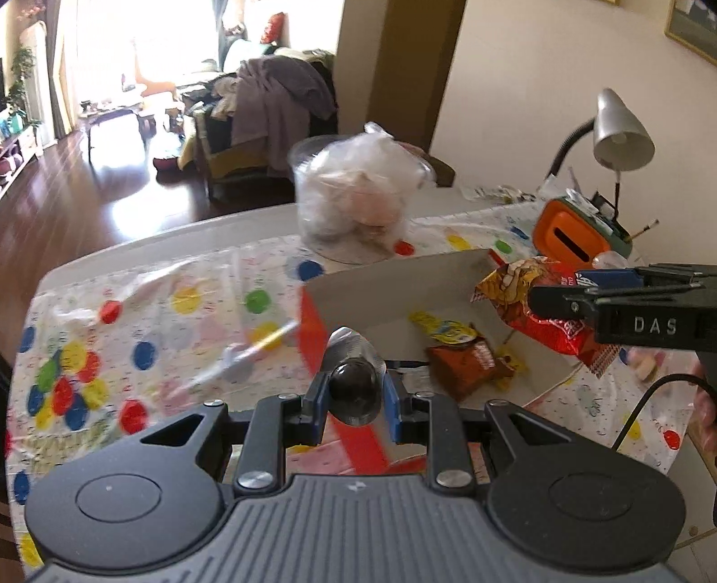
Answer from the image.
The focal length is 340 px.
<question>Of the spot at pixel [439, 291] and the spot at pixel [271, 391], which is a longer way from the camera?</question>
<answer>spot at pixel [439, 291]</answer>
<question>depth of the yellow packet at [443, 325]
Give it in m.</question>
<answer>0.436</answer>
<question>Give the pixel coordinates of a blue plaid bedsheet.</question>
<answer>Not visible.</answer>
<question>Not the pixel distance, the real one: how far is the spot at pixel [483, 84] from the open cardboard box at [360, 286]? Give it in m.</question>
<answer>1.040</answer>
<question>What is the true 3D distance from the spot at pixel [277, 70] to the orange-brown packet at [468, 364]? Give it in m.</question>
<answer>1.891</answer>
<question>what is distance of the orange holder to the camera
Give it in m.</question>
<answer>0.567</answer>
